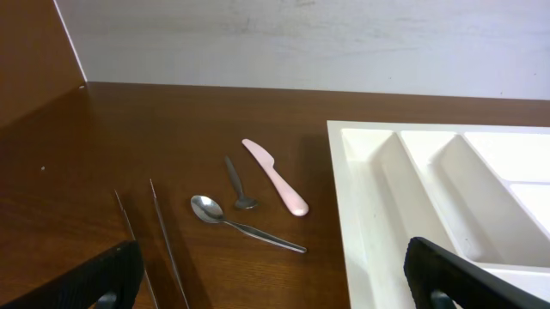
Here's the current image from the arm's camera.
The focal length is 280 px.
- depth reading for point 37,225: 31.3 cm.
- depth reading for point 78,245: 29.1 cm.
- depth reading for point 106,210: 33.0 cm.
